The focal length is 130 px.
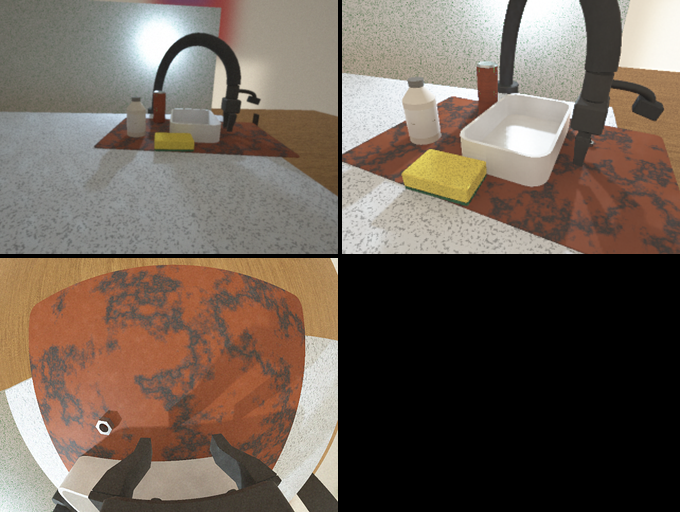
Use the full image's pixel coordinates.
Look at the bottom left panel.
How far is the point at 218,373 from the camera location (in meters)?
0.116

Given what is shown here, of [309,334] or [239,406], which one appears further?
[309,334]

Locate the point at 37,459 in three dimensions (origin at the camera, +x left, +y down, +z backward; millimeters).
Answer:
(283, 159, -154)

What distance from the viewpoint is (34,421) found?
0.130 meters

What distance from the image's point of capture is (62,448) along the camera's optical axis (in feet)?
0.453

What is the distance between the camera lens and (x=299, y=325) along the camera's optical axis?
103 millimetres

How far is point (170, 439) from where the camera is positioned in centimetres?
13.3

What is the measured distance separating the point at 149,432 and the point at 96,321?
12.0 centimetres

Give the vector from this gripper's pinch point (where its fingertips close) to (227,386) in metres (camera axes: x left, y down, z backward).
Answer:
(-0.044, -0.052, -0.009)

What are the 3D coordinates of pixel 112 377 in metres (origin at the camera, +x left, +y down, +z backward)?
(0.051, -0.007, -0.115)

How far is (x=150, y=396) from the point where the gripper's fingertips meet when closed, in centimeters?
5.2

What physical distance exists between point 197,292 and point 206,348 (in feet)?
0.174

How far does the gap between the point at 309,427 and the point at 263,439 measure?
148mm

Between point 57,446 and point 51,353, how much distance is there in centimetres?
13.6

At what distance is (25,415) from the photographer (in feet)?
0.421

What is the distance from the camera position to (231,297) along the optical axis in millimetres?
99

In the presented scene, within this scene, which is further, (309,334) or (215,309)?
(309,334)

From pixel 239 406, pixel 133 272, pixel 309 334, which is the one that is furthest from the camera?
pixel 309 334

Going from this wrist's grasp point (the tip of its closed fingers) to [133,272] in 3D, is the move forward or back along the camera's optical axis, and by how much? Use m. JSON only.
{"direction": "back", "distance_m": 0.020}

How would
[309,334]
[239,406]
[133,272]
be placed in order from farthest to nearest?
[309,334] > [239,406] > [133,272]

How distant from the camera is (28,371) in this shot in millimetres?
845

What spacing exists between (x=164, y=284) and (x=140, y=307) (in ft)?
0.099

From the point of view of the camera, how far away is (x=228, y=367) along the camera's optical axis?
11.5 centimetres

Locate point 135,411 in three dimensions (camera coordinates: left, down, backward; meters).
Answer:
(0.032, 0.026, -0.124)

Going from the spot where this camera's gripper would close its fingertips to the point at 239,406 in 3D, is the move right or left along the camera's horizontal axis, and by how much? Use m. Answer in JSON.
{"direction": "right", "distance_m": 0.061}

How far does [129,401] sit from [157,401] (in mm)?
27
